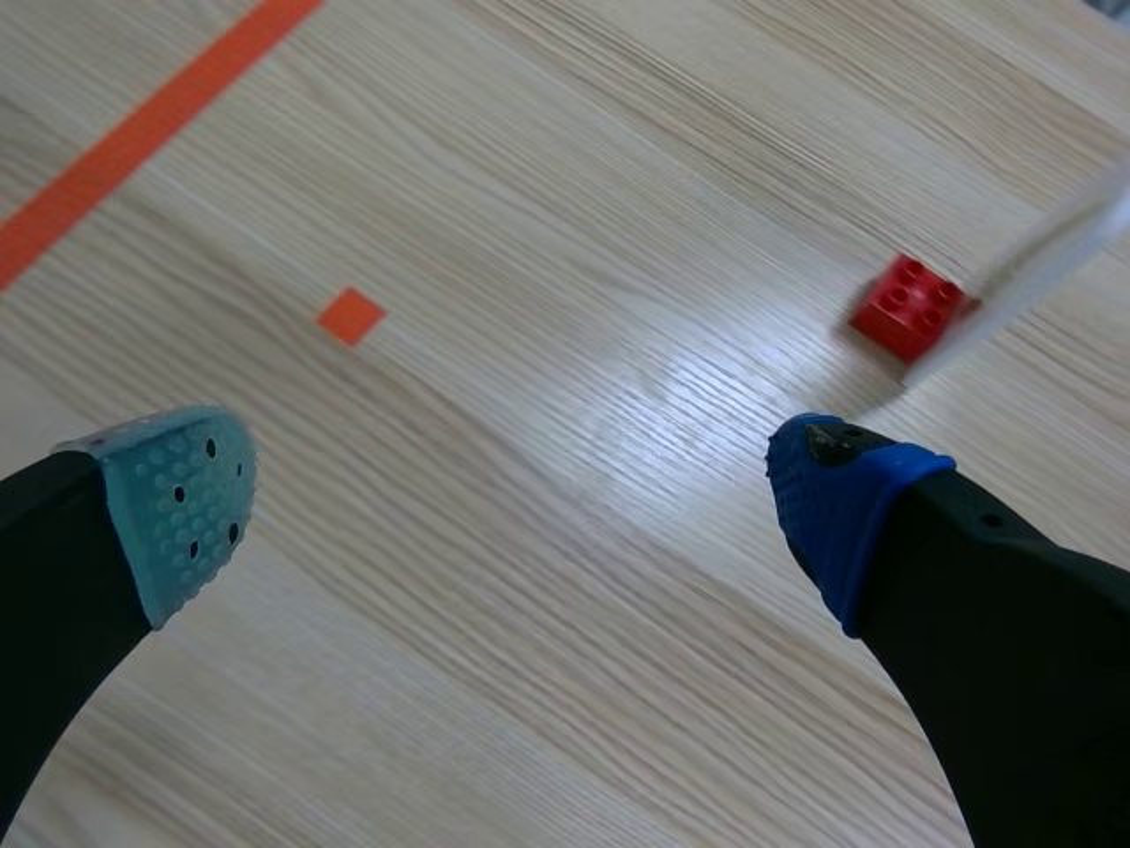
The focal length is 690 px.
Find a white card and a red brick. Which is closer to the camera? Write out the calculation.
White card: pixel (1042, 265), depth ≈ 23.4 cm
Red brick: pixel (911, 308), depth ≈ 30.0 cm
Compare the depths: 23.4 < 30.0
Closer to the camera: white card
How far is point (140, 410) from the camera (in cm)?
25.0
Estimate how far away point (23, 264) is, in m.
0.26
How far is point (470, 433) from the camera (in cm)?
27.1
